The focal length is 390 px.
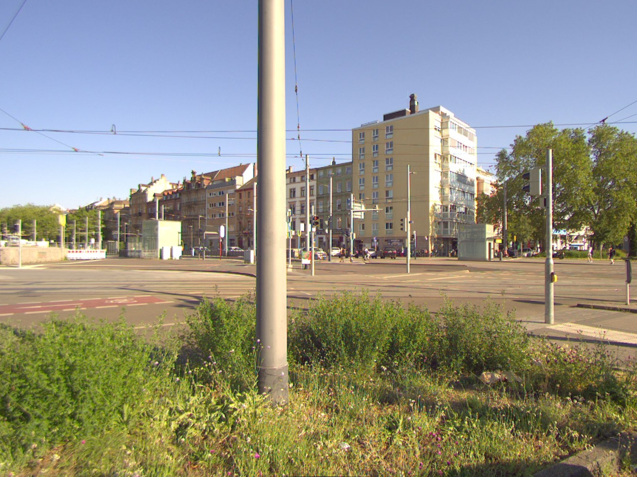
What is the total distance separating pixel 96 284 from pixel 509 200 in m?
59.2

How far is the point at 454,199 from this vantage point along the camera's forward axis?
6736 cm

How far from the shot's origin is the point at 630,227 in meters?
64.9

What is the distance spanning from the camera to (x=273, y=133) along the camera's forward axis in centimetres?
354

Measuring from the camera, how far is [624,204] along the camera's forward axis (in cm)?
5344

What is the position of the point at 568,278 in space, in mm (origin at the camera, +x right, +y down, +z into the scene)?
(11659, 1775, 18023)

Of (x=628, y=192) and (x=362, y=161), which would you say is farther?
(x=362, y=161)

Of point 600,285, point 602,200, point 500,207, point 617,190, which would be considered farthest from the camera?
point 500,207

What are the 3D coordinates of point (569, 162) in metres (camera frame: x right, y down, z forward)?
(33.97, -9.84, 52.29)

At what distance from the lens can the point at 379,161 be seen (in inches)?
2715

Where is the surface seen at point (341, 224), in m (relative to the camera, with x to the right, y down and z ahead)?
(4.37, -2.53, 74.73)

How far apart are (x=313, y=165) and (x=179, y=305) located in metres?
71.0

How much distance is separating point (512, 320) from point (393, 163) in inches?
2407

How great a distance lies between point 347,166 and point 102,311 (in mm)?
70288

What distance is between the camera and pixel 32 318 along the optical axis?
819 cm

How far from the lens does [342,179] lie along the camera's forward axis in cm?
7460

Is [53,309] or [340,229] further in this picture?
[340,229]

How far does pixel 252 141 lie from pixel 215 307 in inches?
263

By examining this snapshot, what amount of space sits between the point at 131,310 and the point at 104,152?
1349 centimetres

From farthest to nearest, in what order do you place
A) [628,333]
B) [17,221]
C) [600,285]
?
[17,221]
[600,285]
[628,333]

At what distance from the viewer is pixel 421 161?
63.3m

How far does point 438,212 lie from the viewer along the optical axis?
66009 mm

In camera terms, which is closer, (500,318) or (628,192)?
(500,318)
